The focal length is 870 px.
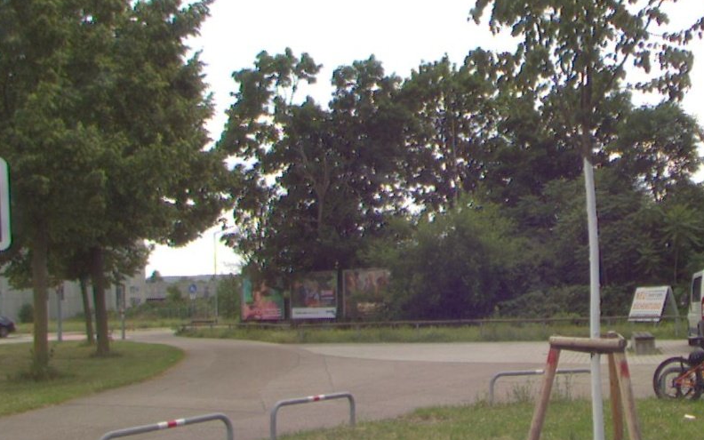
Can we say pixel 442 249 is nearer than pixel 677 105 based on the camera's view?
No

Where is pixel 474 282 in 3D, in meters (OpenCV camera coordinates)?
(6.07, 2.94, 42.73)

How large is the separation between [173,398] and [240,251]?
37377 mm

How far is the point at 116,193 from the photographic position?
1911cm

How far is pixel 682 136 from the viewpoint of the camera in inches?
1830

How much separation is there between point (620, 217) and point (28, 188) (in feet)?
105

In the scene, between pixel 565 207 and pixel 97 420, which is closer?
pixel 97 420

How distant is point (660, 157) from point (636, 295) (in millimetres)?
14232

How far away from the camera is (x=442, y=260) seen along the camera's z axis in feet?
142

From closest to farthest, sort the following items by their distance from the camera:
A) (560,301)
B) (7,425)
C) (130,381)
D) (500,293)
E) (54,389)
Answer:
(7,425) < (54,389) < (130,381) < (560,301) < (500,293)

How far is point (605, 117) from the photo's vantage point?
18.5 ft

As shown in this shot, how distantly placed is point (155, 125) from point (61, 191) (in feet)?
7.89

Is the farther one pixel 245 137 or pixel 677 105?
pixel 245 137

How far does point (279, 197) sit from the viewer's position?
175 feet

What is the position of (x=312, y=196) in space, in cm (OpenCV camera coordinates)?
(-226, -135, 5441)

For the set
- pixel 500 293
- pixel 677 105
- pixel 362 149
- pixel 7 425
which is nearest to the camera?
pixel 677 105

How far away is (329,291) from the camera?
5184 cm

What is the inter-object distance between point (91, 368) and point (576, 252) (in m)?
27.9

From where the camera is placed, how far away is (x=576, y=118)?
18.2ft

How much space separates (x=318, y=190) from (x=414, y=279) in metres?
10.6

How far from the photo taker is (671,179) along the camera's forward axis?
47.4 m

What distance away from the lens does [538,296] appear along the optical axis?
42969 millimetres

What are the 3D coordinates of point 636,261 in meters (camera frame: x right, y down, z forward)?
(14.57, 1.99, 43.26)
